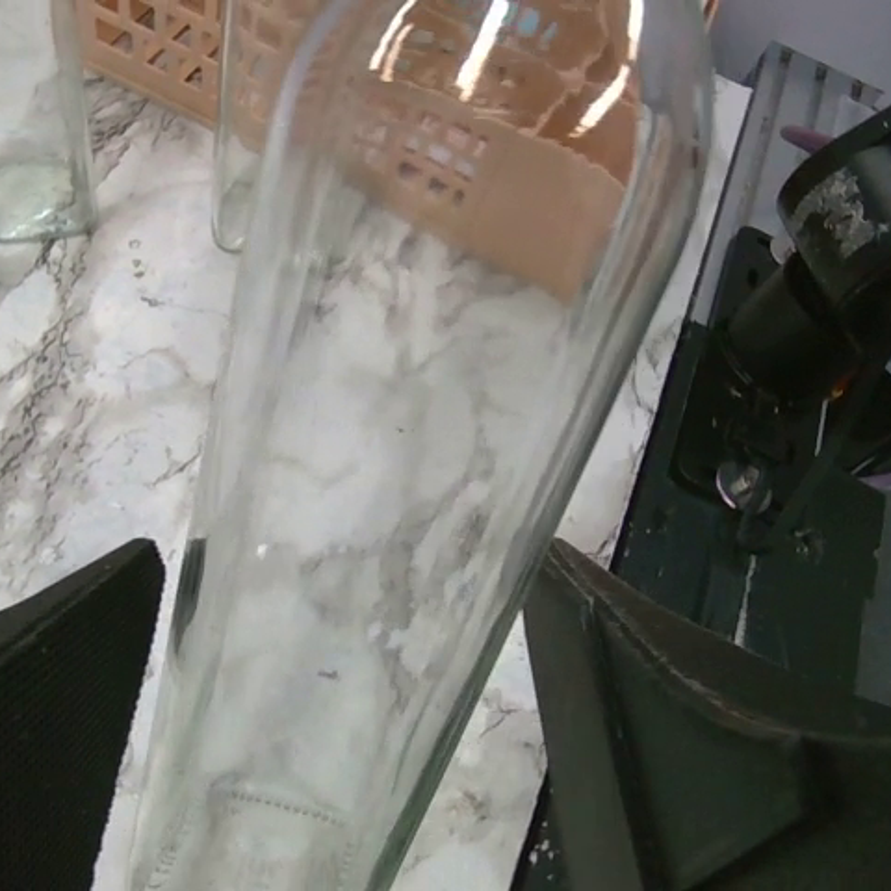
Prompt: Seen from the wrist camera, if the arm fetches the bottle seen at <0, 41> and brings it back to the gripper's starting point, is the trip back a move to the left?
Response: no

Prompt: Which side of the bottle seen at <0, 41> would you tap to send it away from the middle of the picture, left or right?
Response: right

